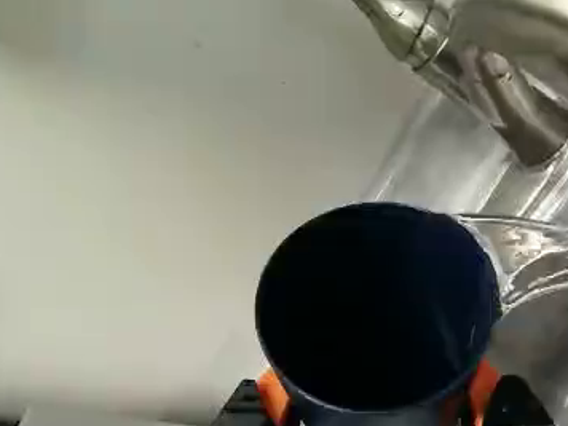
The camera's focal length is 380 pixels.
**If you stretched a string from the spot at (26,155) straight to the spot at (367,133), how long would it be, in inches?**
12.3 in

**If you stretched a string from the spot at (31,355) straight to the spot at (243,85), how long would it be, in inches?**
15.0 in

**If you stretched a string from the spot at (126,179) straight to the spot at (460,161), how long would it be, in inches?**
13.4 in

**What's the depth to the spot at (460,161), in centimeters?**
41.2 cm

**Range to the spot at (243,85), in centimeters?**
40.2 cm

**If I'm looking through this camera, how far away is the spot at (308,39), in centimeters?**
39.2 cm

